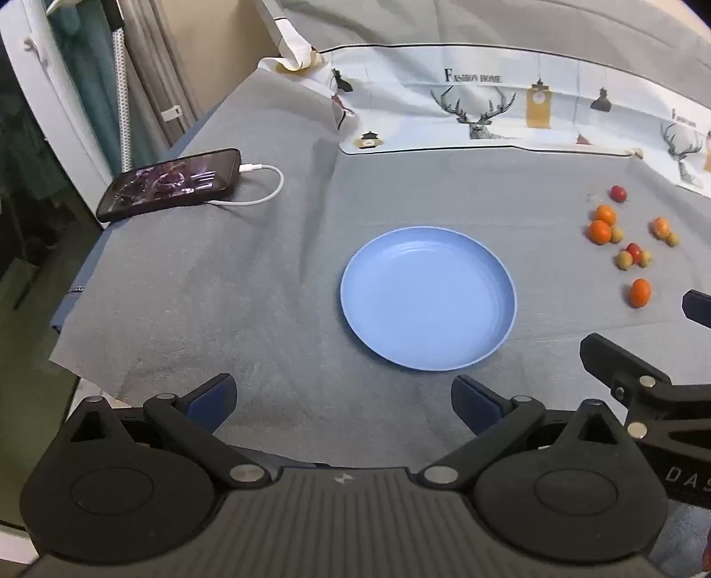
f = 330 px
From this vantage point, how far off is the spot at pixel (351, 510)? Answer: around 5.0 cm
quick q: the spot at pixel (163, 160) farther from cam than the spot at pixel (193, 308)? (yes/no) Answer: yes
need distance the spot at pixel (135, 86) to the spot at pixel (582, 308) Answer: around 101.0 cm
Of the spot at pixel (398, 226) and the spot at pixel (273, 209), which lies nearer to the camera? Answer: the spot at pixel (273, 209)
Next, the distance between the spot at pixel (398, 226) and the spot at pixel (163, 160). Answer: around 33.3 cm
